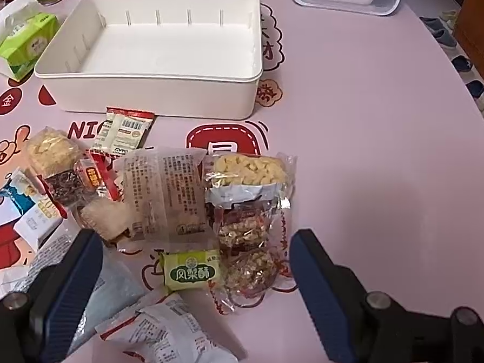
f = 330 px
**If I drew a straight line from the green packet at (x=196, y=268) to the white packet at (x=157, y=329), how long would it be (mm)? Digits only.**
82

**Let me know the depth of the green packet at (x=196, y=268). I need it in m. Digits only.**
0.325

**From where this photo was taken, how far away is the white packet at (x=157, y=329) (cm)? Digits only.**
26.1

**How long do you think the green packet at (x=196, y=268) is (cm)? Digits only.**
5.7

